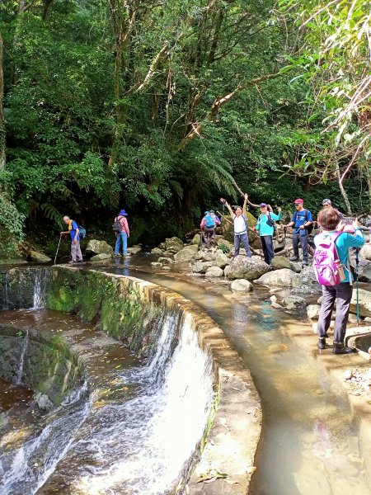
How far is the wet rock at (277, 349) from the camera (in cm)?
525.4
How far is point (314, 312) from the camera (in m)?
6.422
